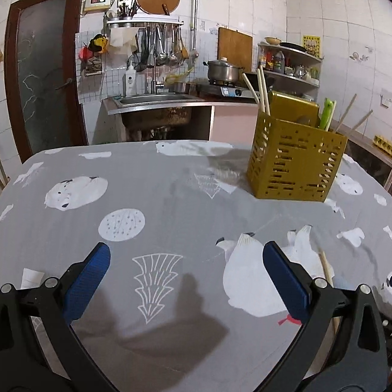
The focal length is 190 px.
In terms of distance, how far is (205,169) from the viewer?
344 millimetres

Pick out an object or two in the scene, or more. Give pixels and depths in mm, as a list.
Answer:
- green utensil (326, 114): 262 mm
- table (156, 181): 303 mm
- yellow holder (295, 167): 257 mm

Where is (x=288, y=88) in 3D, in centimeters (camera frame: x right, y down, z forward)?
(115.0, -129.4, 179.5)

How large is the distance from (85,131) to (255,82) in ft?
4.822

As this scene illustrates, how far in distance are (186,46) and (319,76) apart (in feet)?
4.877

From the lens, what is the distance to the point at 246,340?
0.403 ft

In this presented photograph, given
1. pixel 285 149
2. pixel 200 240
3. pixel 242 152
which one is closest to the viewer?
pixel 200 240

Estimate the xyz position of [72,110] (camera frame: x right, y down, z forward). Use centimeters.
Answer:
(-94.5, -66.0, 109.5)

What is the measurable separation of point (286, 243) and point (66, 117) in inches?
62.23

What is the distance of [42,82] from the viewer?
829 millimetres

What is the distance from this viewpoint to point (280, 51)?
139.9cm

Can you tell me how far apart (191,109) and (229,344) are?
117.0 centimetres

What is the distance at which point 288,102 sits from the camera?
265 millimetres

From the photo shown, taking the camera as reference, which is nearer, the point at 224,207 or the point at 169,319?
the point at 169,319

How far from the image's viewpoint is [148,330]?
0.414 feet

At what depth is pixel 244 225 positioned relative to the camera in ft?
0.791

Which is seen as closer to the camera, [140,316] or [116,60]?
[140,316]

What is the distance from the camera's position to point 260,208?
0.270 meters
